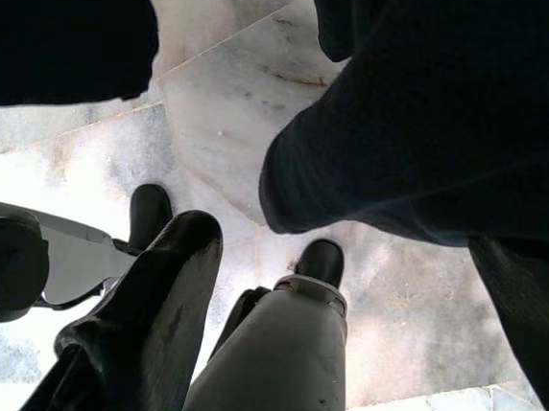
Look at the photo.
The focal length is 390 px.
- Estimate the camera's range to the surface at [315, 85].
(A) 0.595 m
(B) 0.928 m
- A
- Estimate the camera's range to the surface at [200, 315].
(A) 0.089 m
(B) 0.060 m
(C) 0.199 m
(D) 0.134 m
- A
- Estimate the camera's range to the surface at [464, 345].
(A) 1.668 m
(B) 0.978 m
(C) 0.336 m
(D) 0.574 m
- D
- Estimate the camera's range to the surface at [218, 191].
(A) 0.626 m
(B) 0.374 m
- A
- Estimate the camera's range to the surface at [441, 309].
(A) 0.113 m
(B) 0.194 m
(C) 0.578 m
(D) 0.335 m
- C
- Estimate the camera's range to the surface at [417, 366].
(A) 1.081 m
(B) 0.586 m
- B
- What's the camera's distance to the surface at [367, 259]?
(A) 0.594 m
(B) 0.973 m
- A
